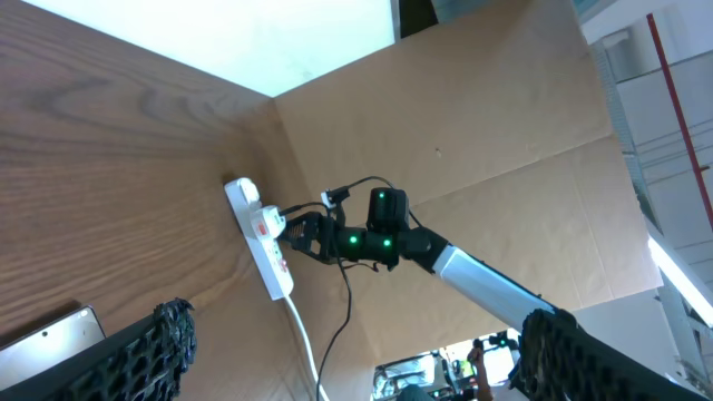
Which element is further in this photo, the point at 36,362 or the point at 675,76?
the point at 675,76

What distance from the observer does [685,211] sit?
98.13 inches

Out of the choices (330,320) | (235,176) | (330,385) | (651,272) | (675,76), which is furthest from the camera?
(675,76)

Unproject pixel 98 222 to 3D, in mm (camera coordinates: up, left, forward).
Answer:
(-20, 244, 335)

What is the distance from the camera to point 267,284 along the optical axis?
1.933ft

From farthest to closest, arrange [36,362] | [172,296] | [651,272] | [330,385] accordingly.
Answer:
[651,272] > [330,385] > [172,296] > [36,362]

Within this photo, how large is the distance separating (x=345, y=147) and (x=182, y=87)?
18.84 inches

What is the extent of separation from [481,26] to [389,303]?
0.755 meters

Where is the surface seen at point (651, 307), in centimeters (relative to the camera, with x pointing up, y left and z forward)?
(-89.3, -243.0, 297.6)

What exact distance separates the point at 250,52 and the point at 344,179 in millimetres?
423

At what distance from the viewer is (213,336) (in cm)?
42.8

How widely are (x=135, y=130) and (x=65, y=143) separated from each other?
10.0cm

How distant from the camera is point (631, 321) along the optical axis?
302.9 centimetres

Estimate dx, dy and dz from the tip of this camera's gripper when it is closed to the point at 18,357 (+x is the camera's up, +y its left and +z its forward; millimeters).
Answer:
(-68, 220, 138)

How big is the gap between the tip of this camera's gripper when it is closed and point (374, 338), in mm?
1012

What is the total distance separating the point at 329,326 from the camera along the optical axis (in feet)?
2.609

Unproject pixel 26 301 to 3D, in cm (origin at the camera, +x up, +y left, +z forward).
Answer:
(-7.2, 23.9, 25.7)

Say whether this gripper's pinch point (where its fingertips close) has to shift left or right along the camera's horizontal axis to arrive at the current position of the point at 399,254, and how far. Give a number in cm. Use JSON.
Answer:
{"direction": "right", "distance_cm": 6.8}

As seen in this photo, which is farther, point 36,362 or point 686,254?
point 686,254

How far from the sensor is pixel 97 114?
1.243 feet

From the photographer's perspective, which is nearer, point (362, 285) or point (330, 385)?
point (330, 385)

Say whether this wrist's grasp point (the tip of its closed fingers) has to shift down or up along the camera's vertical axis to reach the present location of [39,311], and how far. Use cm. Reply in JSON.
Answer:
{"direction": "down", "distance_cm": 4.7}

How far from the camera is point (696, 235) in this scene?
249.7 centimetres

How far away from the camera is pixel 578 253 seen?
910mm

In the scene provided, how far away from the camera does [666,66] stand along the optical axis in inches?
94.93

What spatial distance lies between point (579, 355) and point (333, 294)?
2.830ft

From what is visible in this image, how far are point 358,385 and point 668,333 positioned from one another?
3.416 m
